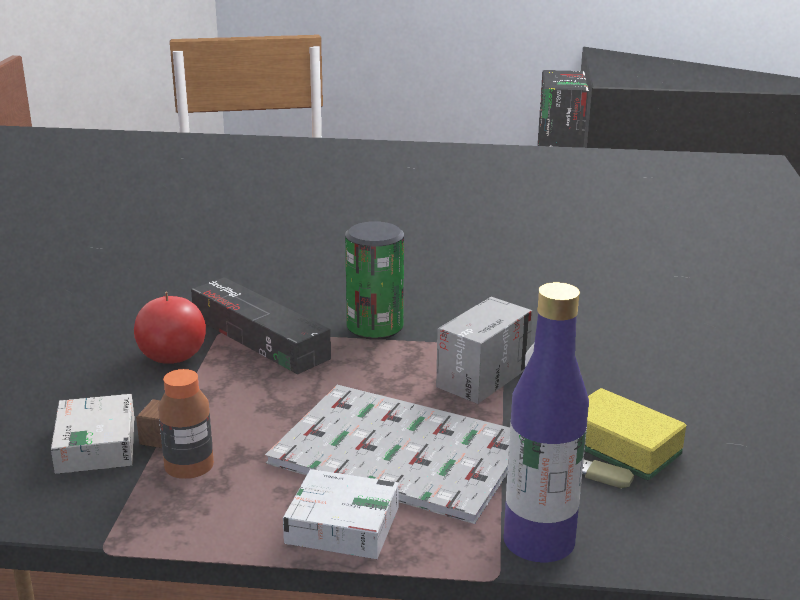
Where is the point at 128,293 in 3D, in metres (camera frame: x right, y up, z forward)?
(-0.338, 0.008, 1.312)

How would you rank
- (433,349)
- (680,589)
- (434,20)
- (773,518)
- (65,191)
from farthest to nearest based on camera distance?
(434,20) → (65,191) → (433,349) → (773,518) → (680,589)

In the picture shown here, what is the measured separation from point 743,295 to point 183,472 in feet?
2.435

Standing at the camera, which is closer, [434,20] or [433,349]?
[433,349]

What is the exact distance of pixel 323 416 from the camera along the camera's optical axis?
1.037 metres

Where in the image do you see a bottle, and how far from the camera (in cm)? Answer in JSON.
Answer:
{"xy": [185, 426], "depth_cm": 93.5}

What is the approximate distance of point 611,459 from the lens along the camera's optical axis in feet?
3.226

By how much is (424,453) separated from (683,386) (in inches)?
12.32

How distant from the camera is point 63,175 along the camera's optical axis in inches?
67.33

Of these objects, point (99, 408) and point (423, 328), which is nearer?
point (99, 408)

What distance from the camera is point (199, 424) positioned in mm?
942

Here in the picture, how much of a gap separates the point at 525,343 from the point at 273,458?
0.308 m

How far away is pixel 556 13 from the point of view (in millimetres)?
3536

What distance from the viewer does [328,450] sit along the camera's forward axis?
98.4cm

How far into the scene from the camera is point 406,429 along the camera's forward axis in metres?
1.017

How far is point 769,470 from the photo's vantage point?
38.51 inches

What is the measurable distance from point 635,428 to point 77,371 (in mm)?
590

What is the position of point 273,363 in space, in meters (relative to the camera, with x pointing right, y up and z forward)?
(-0.139, -0.070, 1.153)
